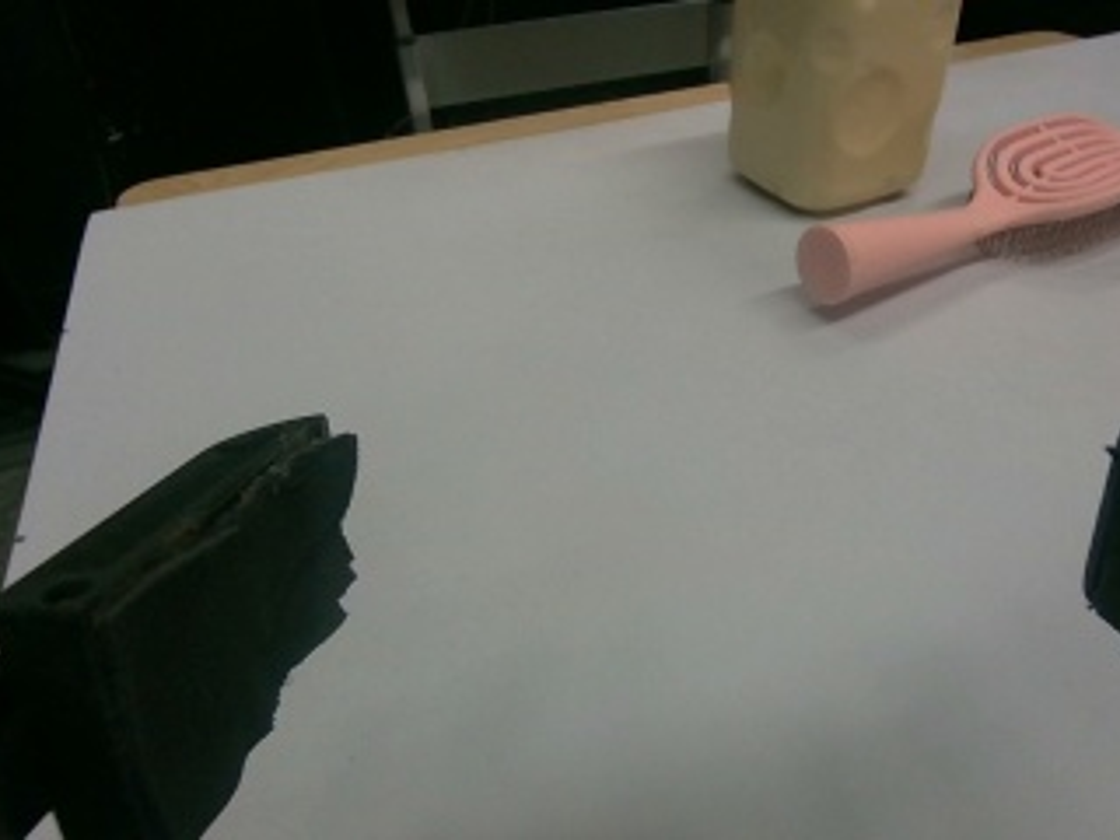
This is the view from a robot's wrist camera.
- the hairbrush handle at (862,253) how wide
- From the image, the width of the hairbrush handle at (862,253) is estimated at 2.4 centimeters.
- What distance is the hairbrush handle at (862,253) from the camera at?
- The hairbrush handle at (862,253) has a depth from the camera of 28.3 centimeters.
